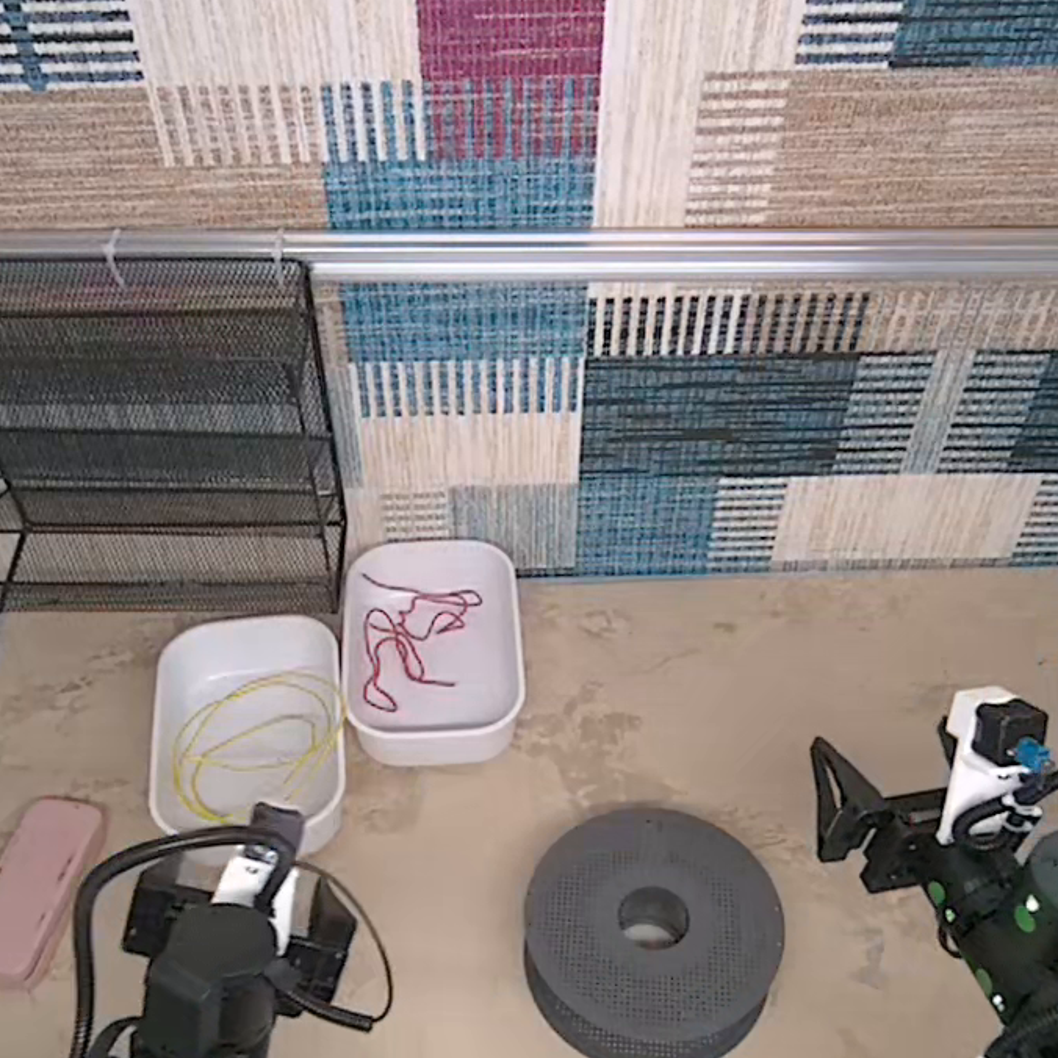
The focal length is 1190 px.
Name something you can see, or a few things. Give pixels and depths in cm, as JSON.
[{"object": "pink eraser block", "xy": [46, 858], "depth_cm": 99.7}, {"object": "black wire mesh shelf", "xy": [97, 434], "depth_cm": 112.2}]
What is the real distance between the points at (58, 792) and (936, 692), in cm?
83.2
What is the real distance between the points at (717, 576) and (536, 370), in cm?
32.7
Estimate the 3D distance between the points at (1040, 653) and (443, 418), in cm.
63.6
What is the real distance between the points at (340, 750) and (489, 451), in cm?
34.1
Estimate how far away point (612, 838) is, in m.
0.96
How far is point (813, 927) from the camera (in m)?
0.99
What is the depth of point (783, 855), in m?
1.03
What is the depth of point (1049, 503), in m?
1.23
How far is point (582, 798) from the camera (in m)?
1.07
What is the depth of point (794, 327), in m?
1.07
